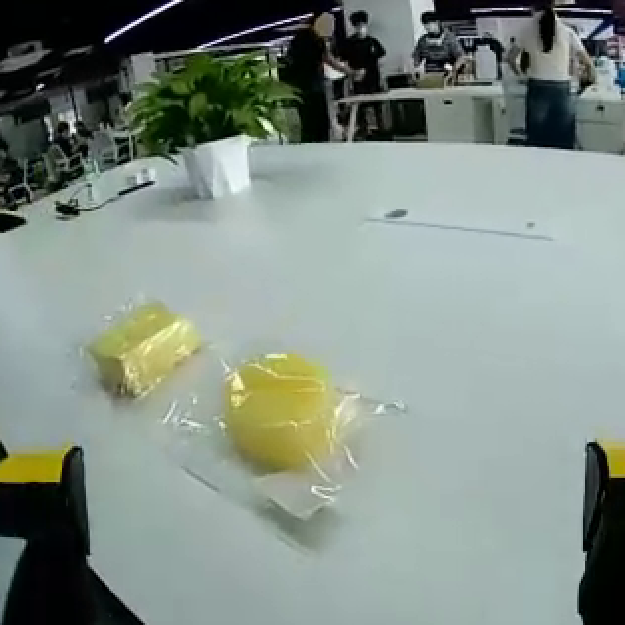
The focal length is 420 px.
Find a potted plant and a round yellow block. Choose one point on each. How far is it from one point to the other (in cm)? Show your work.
Potted plant: at (202, 110), depth ≈ 74.7 cm
Round yellow block: at (281, 399), depth ≈ 26.6 cm
Gap across the image ≈ 45.2 cm
Depth gap = 74.7 − 26.6 = 48.1 cm
Straight-line distance = √(gap across the image² + depth gap²) = √(45.2² + 48.1²) = 66.0 cm
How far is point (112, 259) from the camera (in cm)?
66.9
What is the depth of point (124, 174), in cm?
151.7
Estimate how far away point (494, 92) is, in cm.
291.3
